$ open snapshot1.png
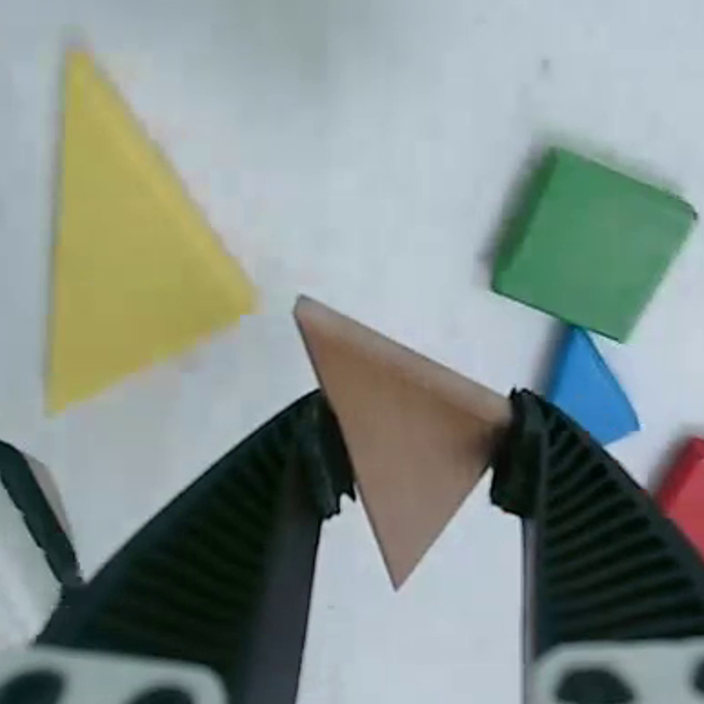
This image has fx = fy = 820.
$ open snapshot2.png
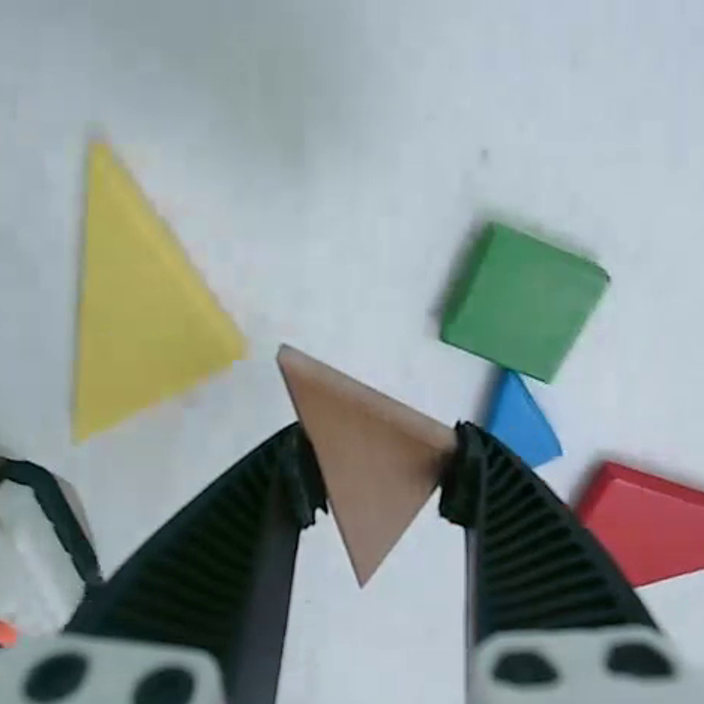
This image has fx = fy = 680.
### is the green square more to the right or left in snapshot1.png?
right

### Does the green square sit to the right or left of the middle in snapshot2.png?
right

